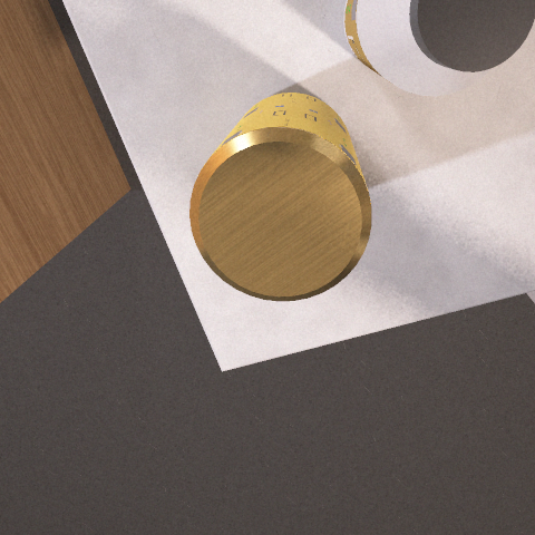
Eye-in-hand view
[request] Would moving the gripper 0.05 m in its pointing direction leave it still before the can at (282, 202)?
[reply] Yes.
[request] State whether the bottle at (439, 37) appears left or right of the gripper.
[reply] right
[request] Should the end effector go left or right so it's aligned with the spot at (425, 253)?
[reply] right
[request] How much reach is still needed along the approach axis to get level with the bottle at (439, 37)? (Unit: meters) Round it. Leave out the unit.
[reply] 0.08
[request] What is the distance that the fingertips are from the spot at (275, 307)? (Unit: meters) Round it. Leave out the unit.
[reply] 0.25
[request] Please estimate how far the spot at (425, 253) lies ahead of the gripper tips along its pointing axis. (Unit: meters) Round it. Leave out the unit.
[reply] 0.23
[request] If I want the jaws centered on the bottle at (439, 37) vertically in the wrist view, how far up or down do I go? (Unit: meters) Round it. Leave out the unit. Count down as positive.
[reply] -0.06
